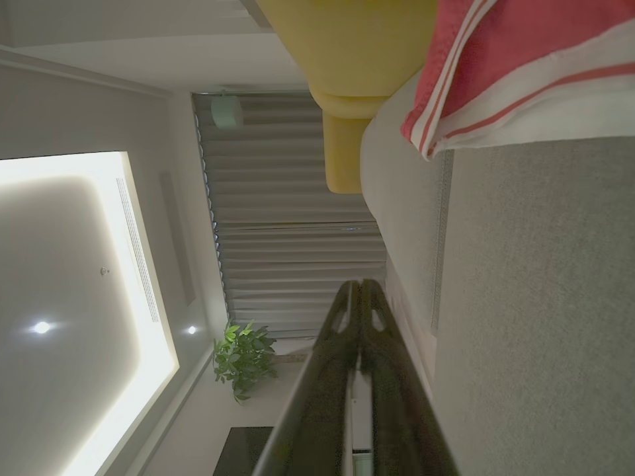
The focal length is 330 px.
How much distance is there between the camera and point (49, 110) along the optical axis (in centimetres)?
227.0

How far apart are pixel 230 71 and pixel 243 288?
2450mm

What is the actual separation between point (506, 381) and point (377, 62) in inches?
31.98

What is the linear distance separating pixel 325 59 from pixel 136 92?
2848 millimetres

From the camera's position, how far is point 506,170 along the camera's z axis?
229 millimetres

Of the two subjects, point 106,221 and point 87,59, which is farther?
point 106,221

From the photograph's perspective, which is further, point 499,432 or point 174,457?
point 174,457

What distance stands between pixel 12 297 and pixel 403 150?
250.0 centimetres

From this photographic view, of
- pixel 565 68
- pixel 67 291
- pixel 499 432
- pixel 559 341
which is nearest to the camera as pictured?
pixel 565 68

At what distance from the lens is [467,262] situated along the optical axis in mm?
296

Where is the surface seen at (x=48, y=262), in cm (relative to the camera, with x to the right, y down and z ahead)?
(-179.2, 16.7, 235.1)

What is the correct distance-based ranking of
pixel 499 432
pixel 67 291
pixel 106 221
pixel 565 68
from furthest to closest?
pixel 106 221
pixel 67 291
pixel 499 432
pixel 565 68

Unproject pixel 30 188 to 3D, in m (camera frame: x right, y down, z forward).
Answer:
(-1.780, -0.302, 2.217)

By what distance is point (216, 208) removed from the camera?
384.7cm

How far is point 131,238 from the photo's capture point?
10.257ft

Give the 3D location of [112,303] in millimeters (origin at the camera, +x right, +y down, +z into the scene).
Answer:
(-1733, 562, 2938)

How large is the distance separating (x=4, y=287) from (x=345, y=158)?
7.824 feet

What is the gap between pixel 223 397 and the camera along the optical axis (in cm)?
335.6

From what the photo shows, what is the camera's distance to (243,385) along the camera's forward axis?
3.372m

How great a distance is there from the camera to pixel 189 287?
394.2 cm

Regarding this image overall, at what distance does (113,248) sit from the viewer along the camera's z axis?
294.7 cm

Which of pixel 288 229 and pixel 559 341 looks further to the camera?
pixel 288 229

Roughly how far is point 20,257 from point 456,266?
268.1 centimetres
